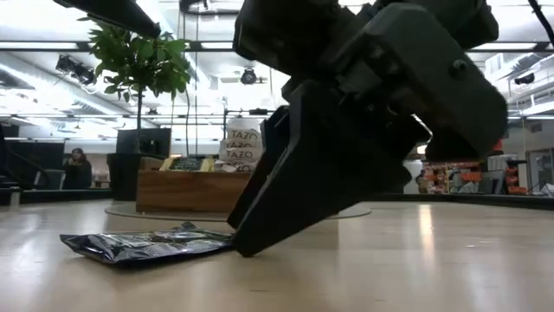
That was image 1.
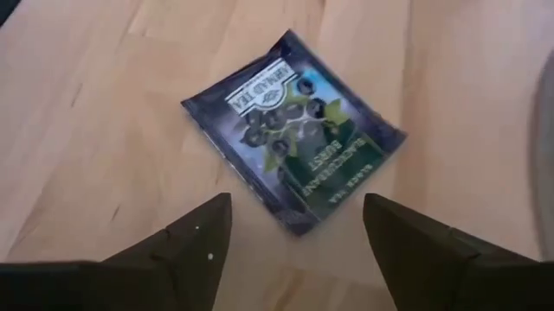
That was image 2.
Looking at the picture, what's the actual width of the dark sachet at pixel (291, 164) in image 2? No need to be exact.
0.07 m
